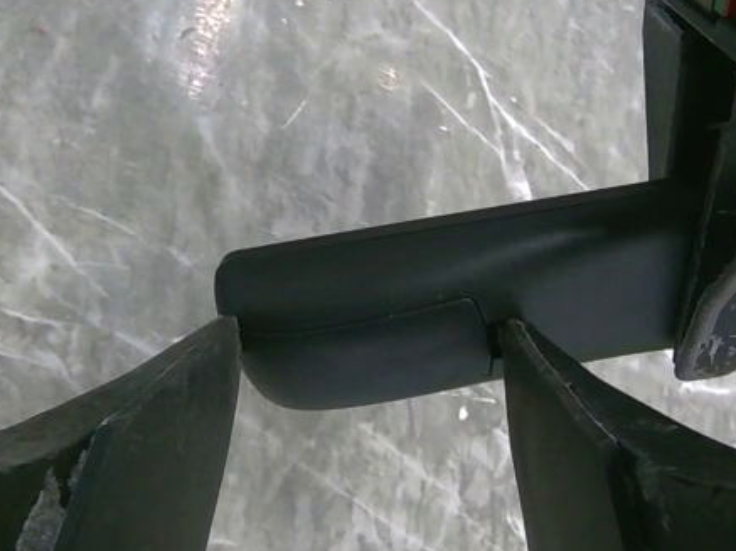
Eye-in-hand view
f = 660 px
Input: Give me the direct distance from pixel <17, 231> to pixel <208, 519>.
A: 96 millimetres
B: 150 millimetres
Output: B
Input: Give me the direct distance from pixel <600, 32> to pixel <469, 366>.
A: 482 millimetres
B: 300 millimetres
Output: B
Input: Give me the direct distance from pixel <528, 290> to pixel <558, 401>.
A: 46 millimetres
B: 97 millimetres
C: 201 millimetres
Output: A
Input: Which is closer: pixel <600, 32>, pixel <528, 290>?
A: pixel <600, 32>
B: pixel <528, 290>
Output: B
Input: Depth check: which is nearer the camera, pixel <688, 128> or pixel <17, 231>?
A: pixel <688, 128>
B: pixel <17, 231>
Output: A
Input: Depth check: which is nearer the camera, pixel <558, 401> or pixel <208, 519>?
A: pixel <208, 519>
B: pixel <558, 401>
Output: B
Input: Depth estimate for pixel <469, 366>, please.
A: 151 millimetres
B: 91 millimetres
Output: A
